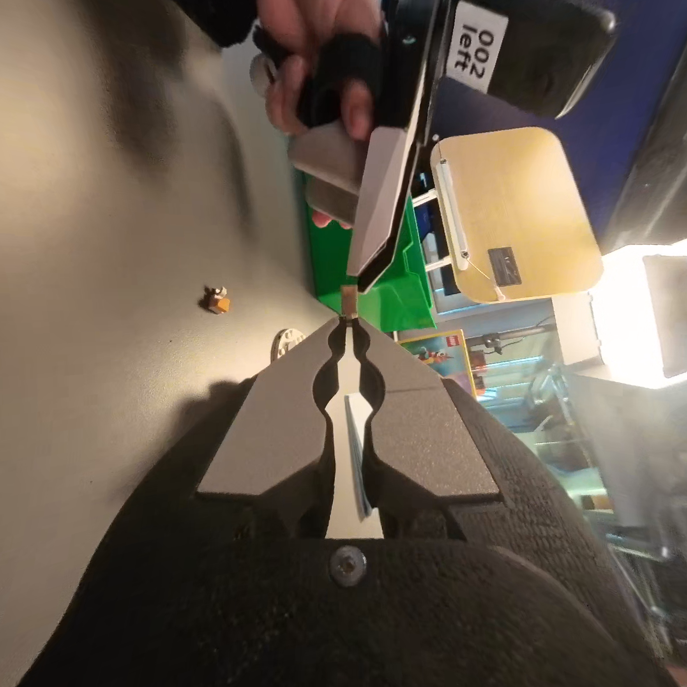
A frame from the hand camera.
Input: What's the camera depth reading for the spot at x=531, y=102?
Output: 0.185 metres
Input: Tell me if the spot at x=629, y=214 is farther away than the spot at x=149, y=313. Reply YES or NO.
Output: YES
Input: Looking at this photo, is the spot at x=22, y=562 or the spot at x=91, y=130 farther from where the picture was taken?
Output: the spot at x=91, y=130
Input: Distance from the spot at x=50, y=613 to the spot at x=629, y=214?
Output: 2.347 metres
Input: As seen in the photo, which lies farther from the camera: the spot at x=50, y=613 or the spot at x=108, y=590?
Output: the spot at x=50, y=613
Input: Could you work out the distance between the spot at x=22, y=562 and the spot at x=149, y=313?
Output: 0.087 metres
